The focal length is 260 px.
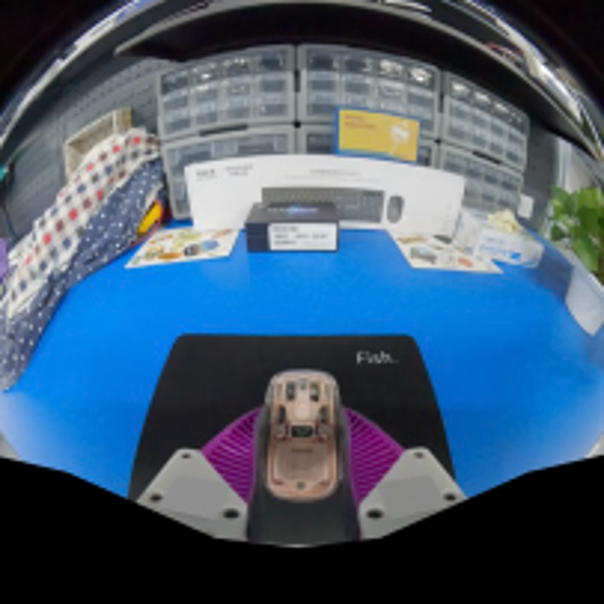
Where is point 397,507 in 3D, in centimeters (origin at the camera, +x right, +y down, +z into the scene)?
(3.2, 6.6, 6.0)

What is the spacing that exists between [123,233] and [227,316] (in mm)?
333

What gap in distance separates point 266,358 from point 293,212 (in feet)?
0.858

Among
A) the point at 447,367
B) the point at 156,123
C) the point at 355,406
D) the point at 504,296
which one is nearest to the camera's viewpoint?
the point at 355,406

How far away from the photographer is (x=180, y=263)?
0.404 metres

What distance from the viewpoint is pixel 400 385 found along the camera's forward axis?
22.2 centimetres

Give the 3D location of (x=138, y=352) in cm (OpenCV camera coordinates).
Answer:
(-18.8, 5.7, 25.3)

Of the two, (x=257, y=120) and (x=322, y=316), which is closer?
(x=322, y=316)

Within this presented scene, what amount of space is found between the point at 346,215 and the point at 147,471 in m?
0.489

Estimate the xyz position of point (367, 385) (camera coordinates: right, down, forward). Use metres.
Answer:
(0.060, 0.076, 0.225)

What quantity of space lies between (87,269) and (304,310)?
0.448 meters

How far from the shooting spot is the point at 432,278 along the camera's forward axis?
14.33 inches

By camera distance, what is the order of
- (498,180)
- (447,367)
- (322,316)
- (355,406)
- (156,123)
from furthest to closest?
(156,123), (498,180), (322,316), (447,367), (355,406)

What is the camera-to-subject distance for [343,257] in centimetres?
40.7

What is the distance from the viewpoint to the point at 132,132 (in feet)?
1.302

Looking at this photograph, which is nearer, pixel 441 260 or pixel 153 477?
pixel 153 477

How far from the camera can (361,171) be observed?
41.4 centimetres

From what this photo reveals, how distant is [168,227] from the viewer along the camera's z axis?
52.8 cm

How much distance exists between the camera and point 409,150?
0.381 metres

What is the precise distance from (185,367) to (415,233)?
1.562 feet

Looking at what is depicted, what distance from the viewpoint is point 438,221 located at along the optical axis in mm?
468

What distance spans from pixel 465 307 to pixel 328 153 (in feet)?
1.226

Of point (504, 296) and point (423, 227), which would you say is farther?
point (423, 227)
